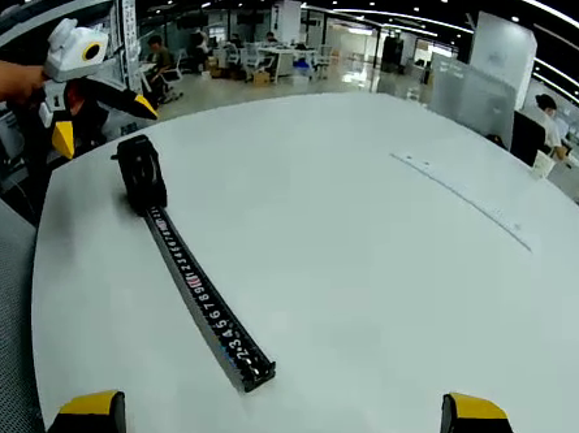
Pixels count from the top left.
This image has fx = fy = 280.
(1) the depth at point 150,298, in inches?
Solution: About 8.3 in.
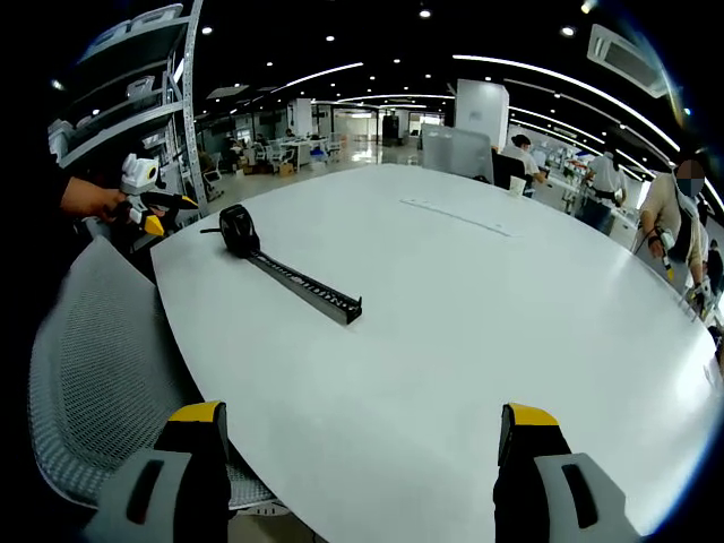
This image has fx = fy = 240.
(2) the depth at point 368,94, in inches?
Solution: About 169.7 in.
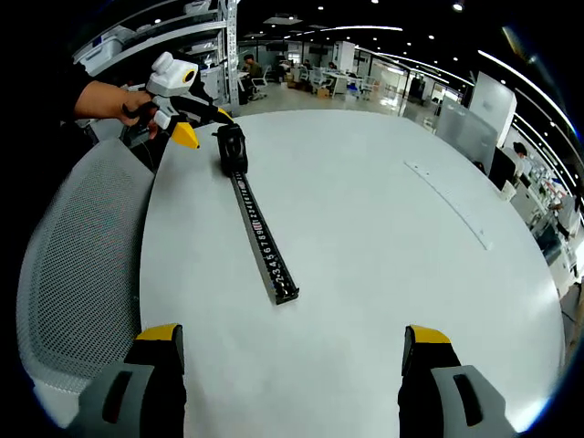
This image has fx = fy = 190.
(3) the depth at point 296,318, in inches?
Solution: About 7.0 in.
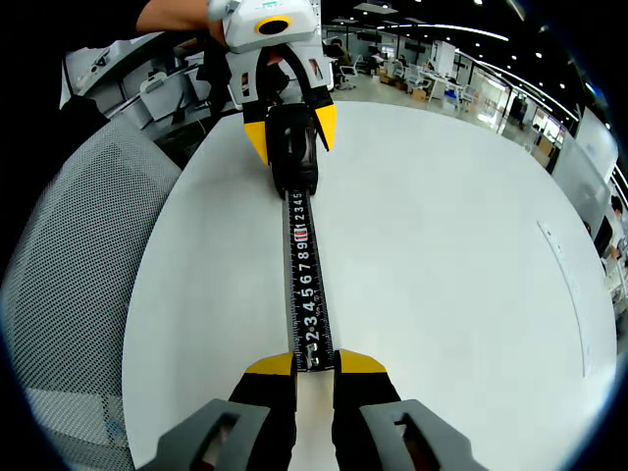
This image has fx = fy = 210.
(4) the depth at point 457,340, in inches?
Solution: About 4.7 in.
